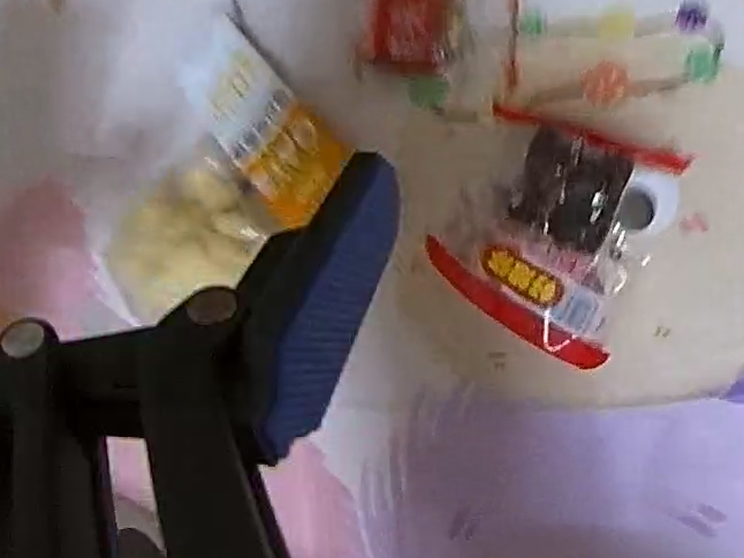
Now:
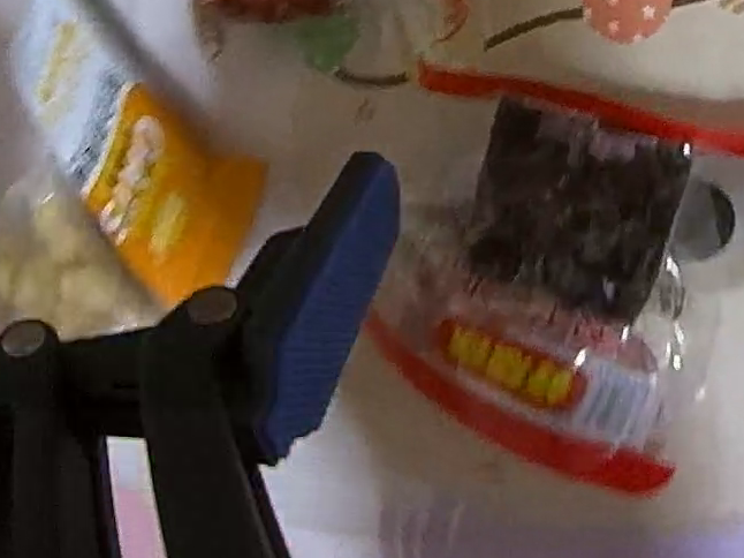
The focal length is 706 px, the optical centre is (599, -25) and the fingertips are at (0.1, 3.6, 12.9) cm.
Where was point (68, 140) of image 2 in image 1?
[230, 130]
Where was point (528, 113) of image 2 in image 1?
[551, 134]
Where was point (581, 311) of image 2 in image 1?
[565, 249]
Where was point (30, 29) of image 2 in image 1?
[204, 53]
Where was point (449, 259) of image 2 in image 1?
[497, 214]
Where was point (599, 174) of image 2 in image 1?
[583, 172]
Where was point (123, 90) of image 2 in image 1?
[289, 102]
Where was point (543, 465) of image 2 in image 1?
[531, 343]
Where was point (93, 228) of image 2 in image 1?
[250, 188]
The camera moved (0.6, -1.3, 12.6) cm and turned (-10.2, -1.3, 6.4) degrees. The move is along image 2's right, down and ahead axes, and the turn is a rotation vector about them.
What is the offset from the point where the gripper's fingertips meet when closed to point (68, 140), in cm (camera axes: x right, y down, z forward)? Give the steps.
In image 1: (230, 130)
Lens distortion: too large to triangulate
Depth ≈ 15.7 cm
Right of the camera ≈ -15.4 cm
Down from the camera ≈ 4.7 cm
Offset = (right, down, depth) - fingertips = (-15.4, 4.7, 15.7) - (0.1, 3.6, 12.9) = (-15.5, 1.1, 2.8) cm
Between the fingers? no
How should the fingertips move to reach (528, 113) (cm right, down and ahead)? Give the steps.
In image 1: (551, 134)
Lens distortion: small
Corrected for the turn = (551, 134) rotated by (10.2, 1.3, -6.4) degrees = (579, 9)
Parallax in y = 9 - 113 = -104 px
Pixels from centre = 9 - (-25) = 34 px
Depth = (focal length × move down - pixels from centre × move ahead) / parallax = (706 × (-1.3) - 34 × 12.6) / (-104) = (-917.8 - 428.4) / (-104) = -1346.2 / (-104) = 12.9 cm
Right of the camera = (x - centre x) × depth / focal length = (528 - 599) × 12.9 / 706 = -1.3 cm
Down from the camera = (y - centre y) × depth / focal length = (113 - (-25)) × 12.9 / 706 = 2.5 cm
Offset = (right, down, depth) - fingertips = (-1.3, 2.5, 12.9) - (0.1, 3.6, 12.9) = (-1.4, -1.1, 0.0) cm
Between the fingers? maybe
